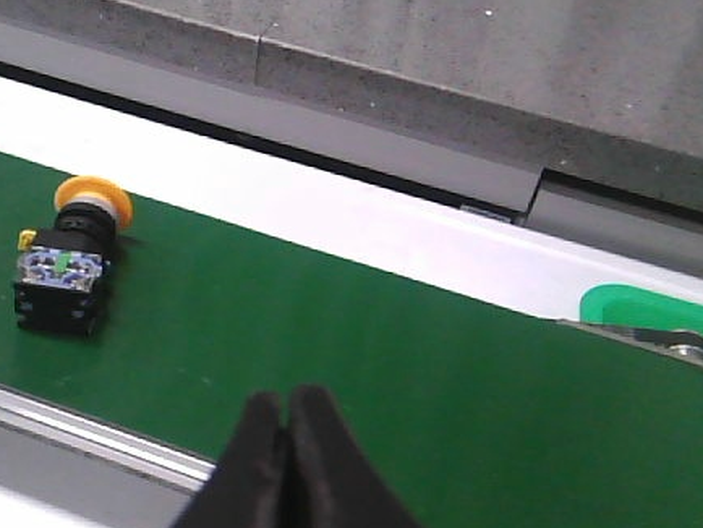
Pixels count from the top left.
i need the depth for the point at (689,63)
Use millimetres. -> 669 mm
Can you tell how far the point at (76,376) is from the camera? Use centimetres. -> 33.6 cm
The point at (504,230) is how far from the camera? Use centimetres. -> 60.3 cm
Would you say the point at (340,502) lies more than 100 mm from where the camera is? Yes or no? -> No
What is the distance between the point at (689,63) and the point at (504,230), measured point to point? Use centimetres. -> 22.0 cm
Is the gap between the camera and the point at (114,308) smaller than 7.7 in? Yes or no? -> No
